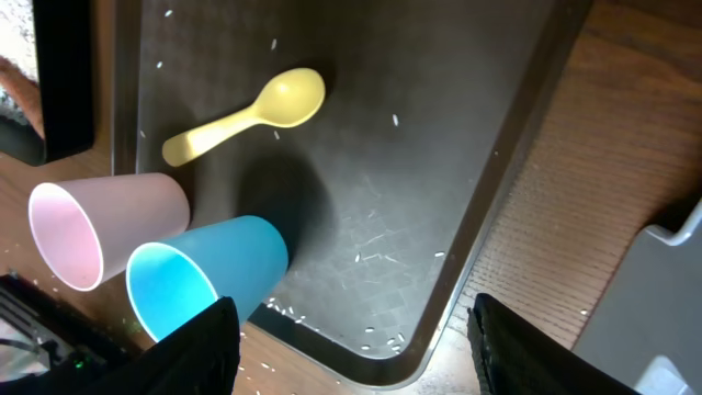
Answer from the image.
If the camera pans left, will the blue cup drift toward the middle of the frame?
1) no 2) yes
2) yes

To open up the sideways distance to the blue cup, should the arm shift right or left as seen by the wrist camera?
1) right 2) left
1) right

